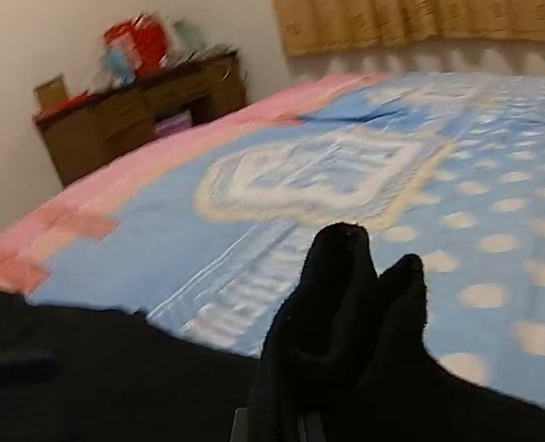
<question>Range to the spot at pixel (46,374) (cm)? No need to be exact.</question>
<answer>21 cm, roughly.</answer>
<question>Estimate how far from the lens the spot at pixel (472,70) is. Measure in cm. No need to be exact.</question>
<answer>197 cm or so.</answer>
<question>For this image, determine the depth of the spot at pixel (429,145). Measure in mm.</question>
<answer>It's about 574 mm away.</answer>
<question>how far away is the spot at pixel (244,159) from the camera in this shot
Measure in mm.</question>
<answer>It's roughly 663 mm from the lens.</answer>
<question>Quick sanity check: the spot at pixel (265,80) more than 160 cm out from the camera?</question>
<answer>Yep.</answer>
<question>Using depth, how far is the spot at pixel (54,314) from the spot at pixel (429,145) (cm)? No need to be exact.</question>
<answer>About 51 cm apart.</answer>
